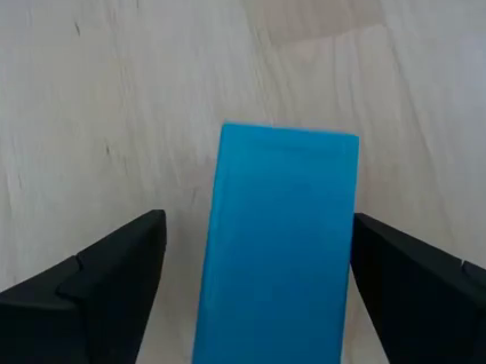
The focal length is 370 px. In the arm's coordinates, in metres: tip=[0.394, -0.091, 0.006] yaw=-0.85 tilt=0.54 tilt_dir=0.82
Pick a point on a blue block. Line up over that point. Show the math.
Blue block: pixel (279, 239)
Where the gripper would land: (254, 227)
Gap right in the picture ≈ 0.005 m
Gap up in the picture ≈ -0.003 m
Picture right, in the arm's axes = (cos(yaw), sin(yaw)) = (cos(-0.85), sin(-0.85)) = (0.660, -0.751)
Picture up, in the arm's axes = (-sin(yaw), cos(yaw)) = (0.751, 0.660)
Move = gap right · picture right + gap up · picture up = 0.005 · (0.660, -0.751) + (-0.003) · (0.751, 0.660) = (0.001, -0.006) m
Target = tip + move = (0.394, -0.091) + (0.001, -0.006) = (0.395, -0.097) m
Distance to move = √(0.001² + (-0.006)²) = 0.006 m
Already lined up (within 0.02 m)? 0.006 < 0.02, so yes
